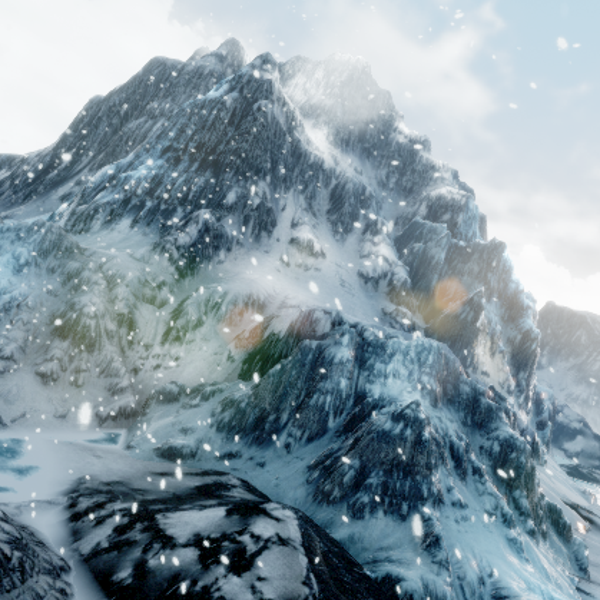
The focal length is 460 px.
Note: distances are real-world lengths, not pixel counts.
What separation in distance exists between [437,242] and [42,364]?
2474cm

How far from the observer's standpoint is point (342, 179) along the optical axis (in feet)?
106

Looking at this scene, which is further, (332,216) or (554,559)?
(332,216)

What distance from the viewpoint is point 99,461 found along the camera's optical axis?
10.6 m

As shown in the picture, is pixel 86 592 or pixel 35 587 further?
pixel 86 592

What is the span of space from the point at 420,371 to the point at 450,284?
57.9 feet

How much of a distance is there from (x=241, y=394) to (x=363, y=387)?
3571 millimetres

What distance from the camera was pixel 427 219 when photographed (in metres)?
34.6

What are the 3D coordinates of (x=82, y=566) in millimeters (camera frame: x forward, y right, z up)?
(7007, -3071, -3833)

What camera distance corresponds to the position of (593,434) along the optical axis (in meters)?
51.6

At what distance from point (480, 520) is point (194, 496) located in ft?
22.4

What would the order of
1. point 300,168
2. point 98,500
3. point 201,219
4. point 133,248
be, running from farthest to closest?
point 300,168
point 133,248
point 201,219
point 98,500

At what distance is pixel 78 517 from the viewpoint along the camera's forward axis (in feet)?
26.6

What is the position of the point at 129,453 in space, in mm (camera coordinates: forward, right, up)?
(11603, -4002, -3684)

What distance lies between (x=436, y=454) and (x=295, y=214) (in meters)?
19.5

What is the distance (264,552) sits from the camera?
6873mm

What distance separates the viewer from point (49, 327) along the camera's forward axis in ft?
45.4

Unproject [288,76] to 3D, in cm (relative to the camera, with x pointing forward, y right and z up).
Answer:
(4110, -75, 1962)

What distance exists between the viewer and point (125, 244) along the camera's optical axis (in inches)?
893

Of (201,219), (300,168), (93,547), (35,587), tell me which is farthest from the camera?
(300,168)

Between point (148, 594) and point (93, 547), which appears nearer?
point (148, 594)

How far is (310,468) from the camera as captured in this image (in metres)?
11.4

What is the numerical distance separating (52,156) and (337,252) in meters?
23.8
